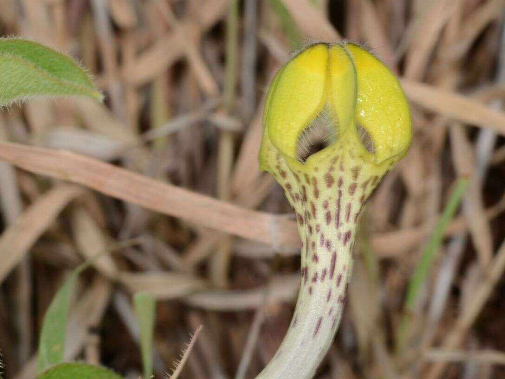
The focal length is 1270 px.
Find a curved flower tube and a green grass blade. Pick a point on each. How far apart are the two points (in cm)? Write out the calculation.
Curved flower tube: pixel (319, 228), depth ≈ 10.5 cm
Green grass blade: pixel (434, 245), depth ≈ 13.6 cm
Offset across the image ≈ 1.5 cm
Depth offset = 13.6 - 10.5 = 3.1 cm
Straight-line distance = √(offset across the image² + depth offset²) = √(1.5² + 3.1²) = 3.4 cm
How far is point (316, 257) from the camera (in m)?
0.105
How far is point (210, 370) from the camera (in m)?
0.155
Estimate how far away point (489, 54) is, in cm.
15.7
